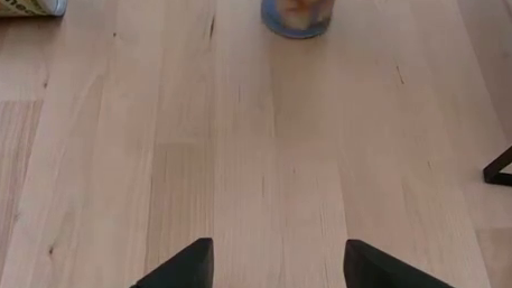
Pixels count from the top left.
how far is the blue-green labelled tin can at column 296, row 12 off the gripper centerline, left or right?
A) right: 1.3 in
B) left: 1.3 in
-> A
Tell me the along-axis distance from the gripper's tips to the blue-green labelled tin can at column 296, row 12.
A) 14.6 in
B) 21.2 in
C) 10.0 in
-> C
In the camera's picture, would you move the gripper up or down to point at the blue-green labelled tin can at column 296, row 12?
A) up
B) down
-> A
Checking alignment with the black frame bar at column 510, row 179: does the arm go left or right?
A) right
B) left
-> A
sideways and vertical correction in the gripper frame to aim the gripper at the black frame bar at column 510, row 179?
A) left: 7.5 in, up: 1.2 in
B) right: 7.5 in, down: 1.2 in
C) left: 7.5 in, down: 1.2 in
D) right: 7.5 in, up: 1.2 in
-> B
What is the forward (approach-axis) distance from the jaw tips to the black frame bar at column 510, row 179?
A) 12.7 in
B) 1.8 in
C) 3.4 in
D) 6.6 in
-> D
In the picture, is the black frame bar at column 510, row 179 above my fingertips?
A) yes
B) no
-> A
